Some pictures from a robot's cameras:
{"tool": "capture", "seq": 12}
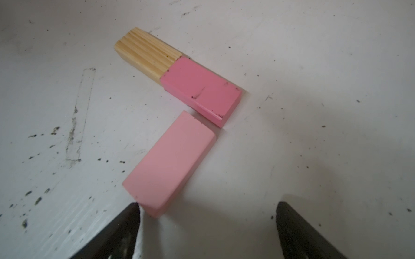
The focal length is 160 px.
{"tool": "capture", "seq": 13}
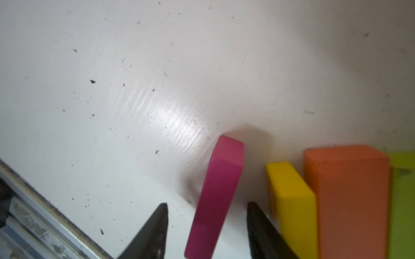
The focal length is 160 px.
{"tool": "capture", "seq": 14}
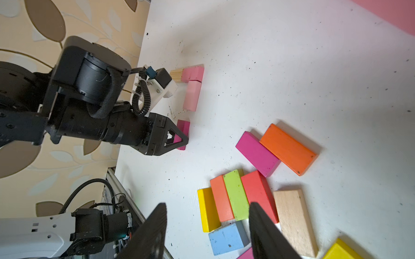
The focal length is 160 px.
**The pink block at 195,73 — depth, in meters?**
0.329 m, roughly.

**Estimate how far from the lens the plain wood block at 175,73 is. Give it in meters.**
I'd say 0.380 m.

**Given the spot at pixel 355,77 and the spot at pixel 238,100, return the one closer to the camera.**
The spot at pixel 355,77 is closer.

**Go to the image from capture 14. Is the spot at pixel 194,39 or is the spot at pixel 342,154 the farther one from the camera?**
It's the spot at pixel 194,39.

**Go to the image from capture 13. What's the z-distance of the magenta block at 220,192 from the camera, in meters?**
The depth is 0.075 m.

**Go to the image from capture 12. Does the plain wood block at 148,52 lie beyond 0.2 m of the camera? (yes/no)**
No

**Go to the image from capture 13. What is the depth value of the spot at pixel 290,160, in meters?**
0.090 m or so.

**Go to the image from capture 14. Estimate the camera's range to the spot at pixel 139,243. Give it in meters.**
It's about 0.066 m away.

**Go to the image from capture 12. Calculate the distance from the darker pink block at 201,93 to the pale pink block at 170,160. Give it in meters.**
Looks like 0.053 m.

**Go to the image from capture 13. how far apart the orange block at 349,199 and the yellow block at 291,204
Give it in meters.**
The distance is about 0.031 m.

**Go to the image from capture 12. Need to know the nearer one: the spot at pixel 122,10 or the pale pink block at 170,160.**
The pale pink block at 170,160 is in front.

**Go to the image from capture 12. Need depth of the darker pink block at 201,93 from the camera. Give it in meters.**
The camera is 0.121 m from the darker pink block at 201,93.

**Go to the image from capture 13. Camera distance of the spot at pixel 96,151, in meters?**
0.116 m from the camera.

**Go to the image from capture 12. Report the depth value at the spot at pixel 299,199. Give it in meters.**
The depth is 0.106 m.

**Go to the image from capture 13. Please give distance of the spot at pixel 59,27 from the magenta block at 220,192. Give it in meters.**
Just about 0.138 m.

